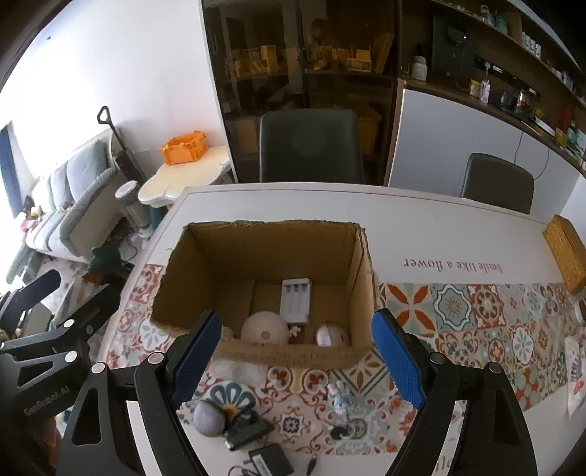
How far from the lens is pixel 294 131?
0.760 metres

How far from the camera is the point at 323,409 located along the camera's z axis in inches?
10.13

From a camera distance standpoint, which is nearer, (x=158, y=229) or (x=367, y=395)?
(x=367, y=395)

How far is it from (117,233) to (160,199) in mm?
1066

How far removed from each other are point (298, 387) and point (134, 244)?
185.5cm

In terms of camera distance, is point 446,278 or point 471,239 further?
point 471,239

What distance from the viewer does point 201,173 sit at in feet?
3.863

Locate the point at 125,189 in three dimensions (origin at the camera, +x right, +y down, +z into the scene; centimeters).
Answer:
(-114.4, -42.3, 115.3)

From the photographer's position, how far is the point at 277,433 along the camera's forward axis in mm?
237

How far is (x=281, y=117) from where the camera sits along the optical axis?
28.91 inches

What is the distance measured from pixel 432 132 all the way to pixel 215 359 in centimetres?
109.1

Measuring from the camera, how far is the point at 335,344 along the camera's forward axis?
27.5 centimetres

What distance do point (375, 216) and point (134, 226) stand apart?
161.6 cm

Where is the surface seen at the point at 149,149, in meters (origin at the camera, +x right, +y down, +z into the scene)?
(-1.215, -0.853, 1.436)

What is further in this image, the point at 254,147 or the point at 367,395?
the point at 254,147

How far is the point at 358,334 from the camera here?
0.251 meters

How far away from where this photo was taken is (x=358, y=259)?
26.8 cm
